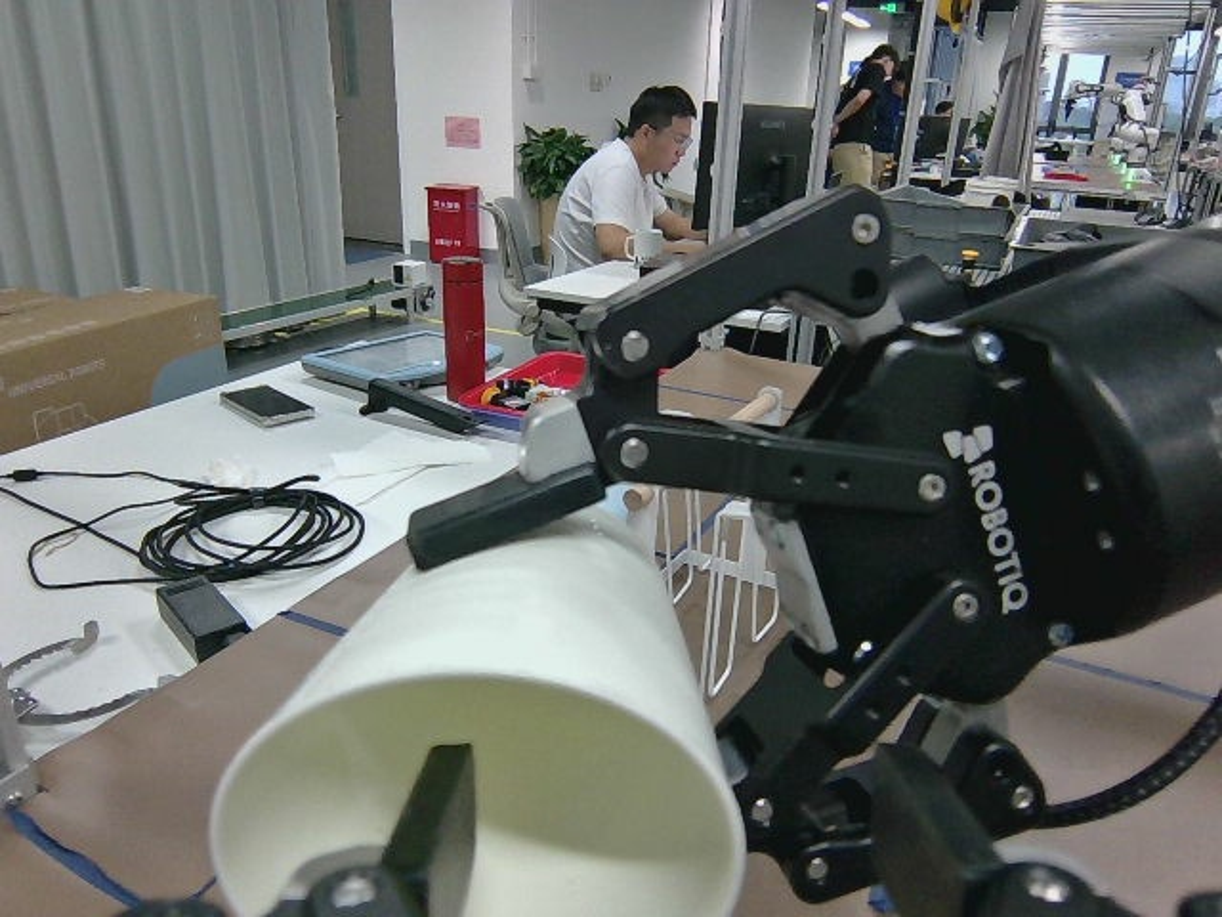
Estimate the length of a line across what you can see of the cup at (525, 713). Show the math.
True size ≈ 7.2 cm
Edge pixels: (275, 713), (705, 713)
Apparent size = 705 − 275 = 430 px
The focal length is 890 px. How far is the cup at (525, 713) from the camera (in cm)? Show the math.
Distance from the camera = focal length × true size ÷ apparent size = 890 × 7.2 ÷ 430 = 14.9 cm
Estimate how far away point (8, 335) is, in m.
2.58
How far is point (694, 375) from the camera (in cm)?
134.2
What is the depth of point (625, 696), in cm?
13.7
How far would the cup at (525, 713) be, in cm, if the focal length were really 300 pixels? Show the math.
Distance from the camera = focal length × true size ÷ apparent size = 300 × 7.2 ÷ 430 = 5.0 cm
